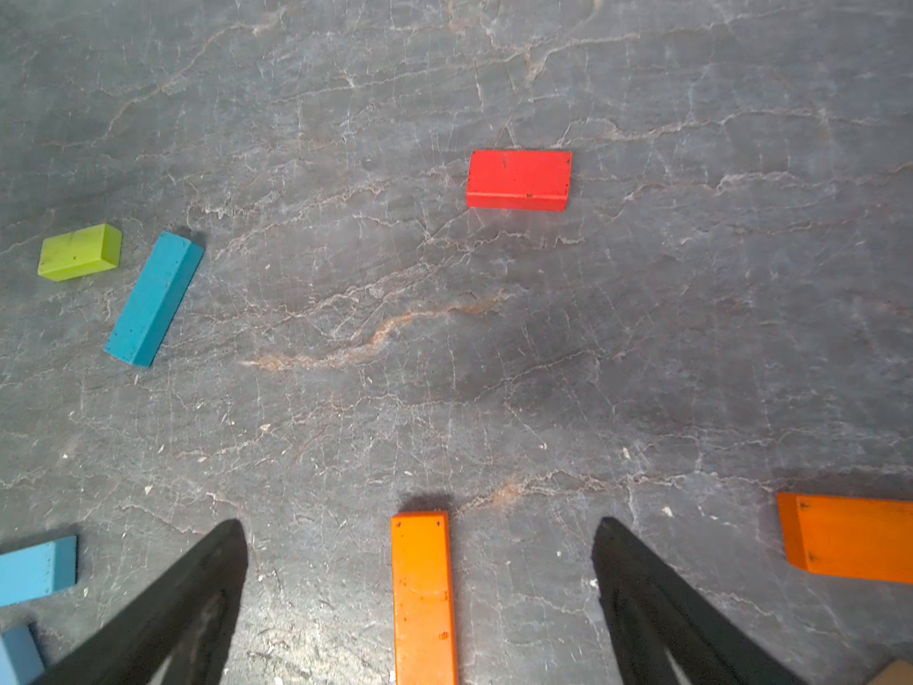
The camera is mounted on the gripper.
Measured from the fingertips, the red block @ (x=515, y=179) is 203mm away.
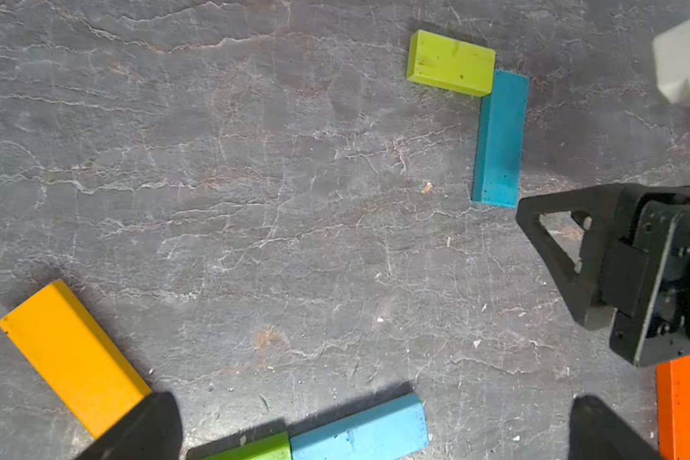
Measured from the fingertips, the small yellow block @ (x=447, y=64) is 236mm away.
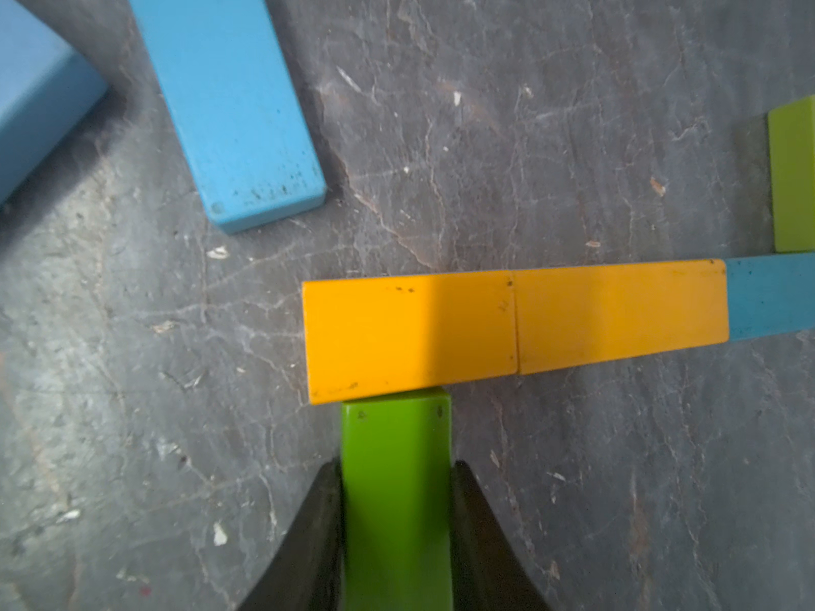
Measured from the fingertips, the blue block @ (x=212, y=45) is 115mm away.
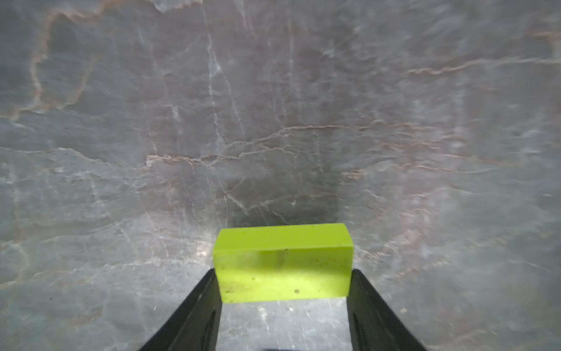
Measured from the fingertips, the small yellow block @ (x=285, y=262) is 14mm away.
